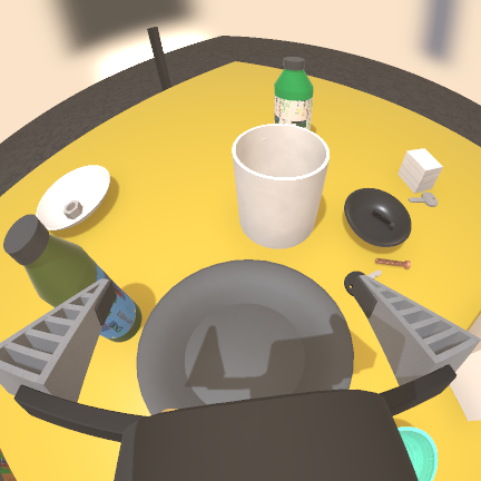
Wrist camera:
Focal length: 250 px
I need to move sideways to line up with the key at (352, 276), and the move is 12.9 centimeters right.
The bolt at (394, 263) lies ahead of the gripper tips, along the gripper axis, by 10.4 centimeters.
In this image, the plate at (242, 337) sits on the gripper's right.
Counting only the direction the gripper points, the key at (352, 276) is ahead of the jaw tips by 10.5 centimeters.
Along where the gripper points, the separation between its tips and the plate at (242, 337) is 6.9 centimeters.
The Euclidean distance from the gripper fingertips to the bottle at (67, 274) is 11.3 centimeters.
